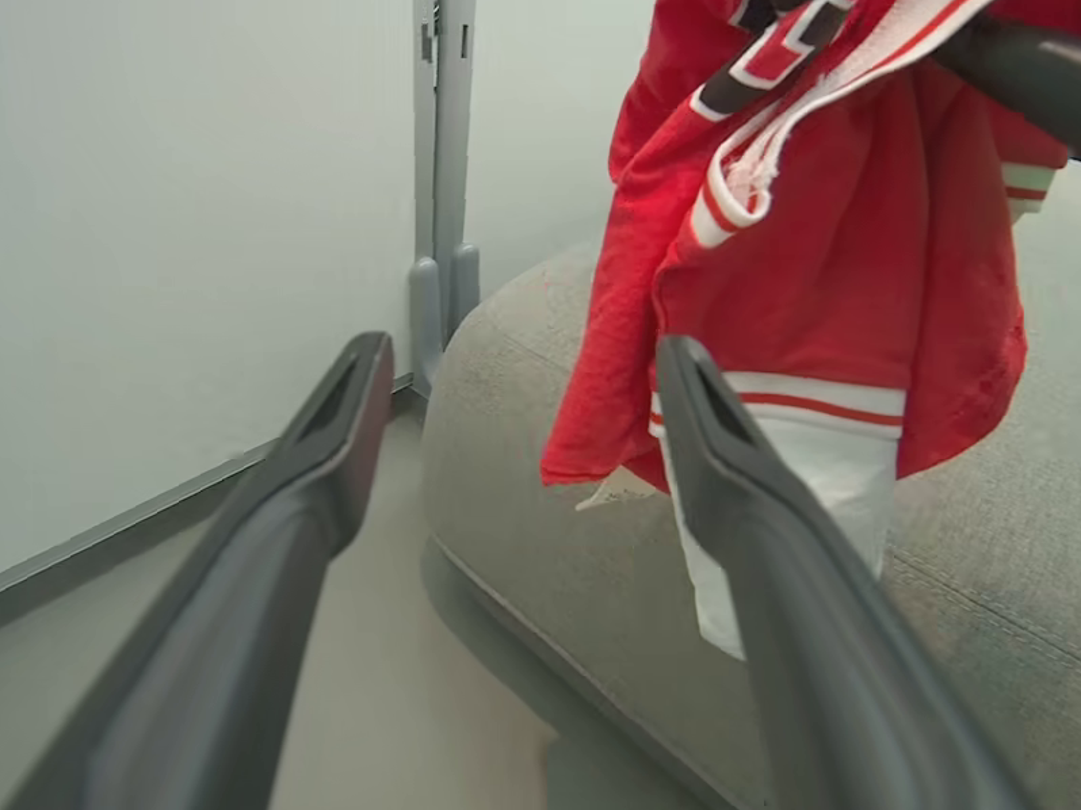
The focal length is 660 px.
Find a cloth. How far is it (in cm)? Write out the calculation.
Position in the image: (825, 175)
Endpoints: (616, 130), (1013, 255)
Apparent size = √((1013 - 616)² + (255 - 130)²) = 416 px
Actual size ≈ 13.2 cm
Distance = focal length · actual size / apparent size = 660 · 13.2 / 416 = 20.9 cm
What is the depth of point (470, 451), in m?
0.51
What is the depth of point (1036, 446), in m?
0.37
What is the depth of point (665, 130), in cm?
18.8
